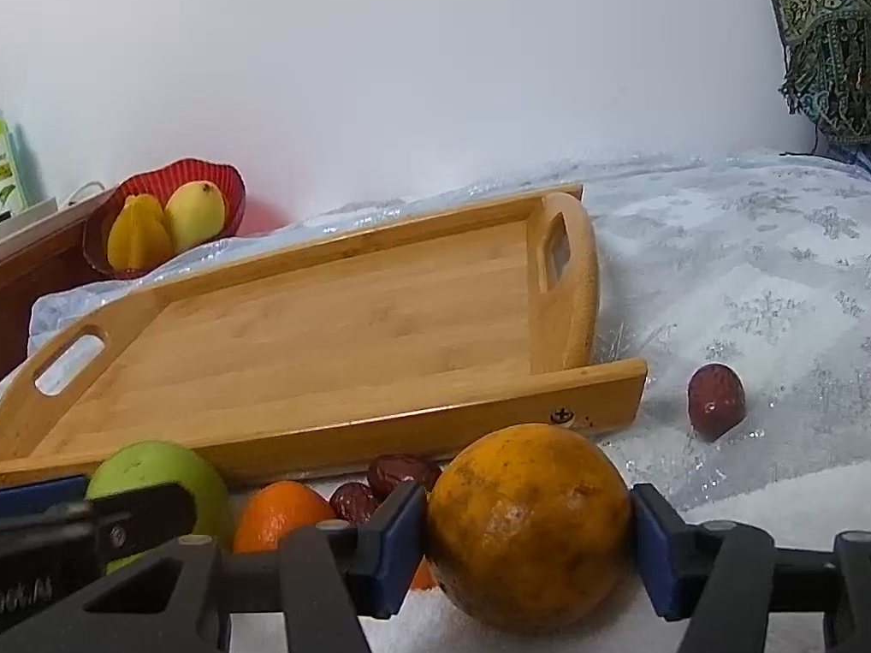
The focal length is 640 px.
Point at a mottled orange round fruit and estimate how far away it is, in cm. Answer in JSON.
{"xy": [527, 515], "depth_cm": 11.8}
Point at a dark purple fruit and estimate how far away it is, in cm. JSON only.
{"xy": [713, 392], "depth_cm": 21.8}
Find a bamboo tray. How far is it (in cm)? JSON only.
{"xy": [428, 334], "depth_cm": 31.3}
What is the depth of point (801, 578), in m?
0.085
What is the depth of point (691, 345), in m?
0.275
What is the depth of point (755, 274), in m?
0.323
